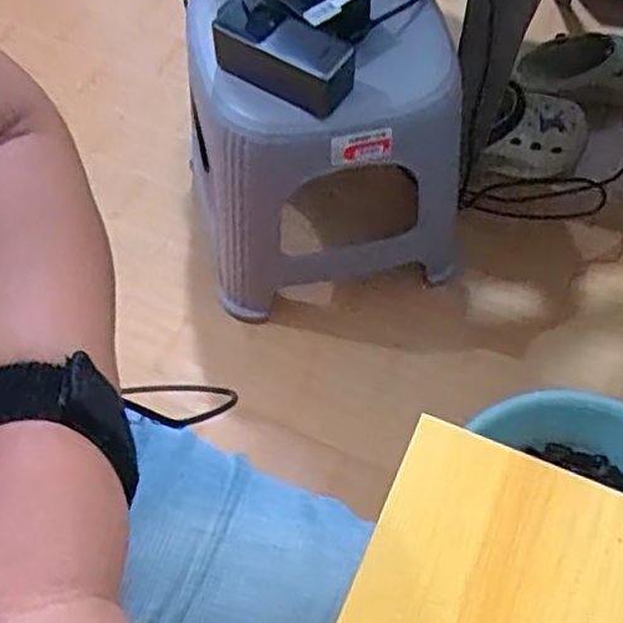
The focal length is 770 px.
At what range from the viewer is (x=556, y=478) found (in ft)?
1.15

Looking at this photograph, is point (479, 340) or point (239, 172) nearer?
point (239, 172)

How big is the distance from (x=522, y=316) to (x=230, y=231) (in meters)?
0.38

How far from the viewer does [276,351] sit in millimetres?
906

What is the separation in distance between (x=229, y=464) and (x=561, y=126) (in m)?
0.77

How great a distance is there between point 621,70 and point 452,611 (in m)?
1.01

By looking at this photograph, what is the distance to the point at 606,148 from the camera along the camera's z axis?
120.3cm

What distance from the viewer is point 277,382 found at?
35.45 inches

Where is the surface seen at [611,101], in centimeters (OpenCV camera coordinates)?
(45.2, -31.7, 116.6)

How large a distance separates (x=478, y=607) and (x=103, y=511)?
185mm

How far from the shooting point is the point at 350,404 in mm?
899

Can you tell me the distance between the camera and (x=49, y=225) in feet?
0.89

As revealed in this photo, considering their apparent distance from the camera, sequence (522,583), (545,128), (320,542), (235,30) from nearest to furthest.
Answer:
1. (522,583)
2. (320,542)
3. (235,30)
4. (545,128)

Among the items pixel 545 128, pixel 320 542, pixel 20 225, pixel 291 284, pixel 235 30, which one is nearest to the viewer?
pixel 20 225

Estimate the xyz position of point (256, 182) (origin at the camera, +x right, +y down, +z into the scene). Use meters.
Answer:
(-0.053, -0.124, 0.752)

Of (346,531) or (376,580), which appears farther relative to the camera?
(346,531)

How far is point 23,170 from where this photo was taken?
27.1 centimetres

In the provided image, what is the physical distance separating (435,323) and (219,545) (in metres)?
0.59

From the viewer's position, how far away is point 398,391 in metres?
0.90

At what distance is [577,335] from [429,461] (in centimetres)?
65.5

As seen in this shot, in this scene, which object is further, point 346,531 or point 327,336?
point 327,336

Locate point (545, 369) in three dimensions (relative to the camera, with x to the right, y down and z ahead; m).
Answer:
(0.281, 0.070, 0.924)

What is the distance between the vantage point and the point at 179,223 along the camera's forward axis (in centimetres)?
97.6
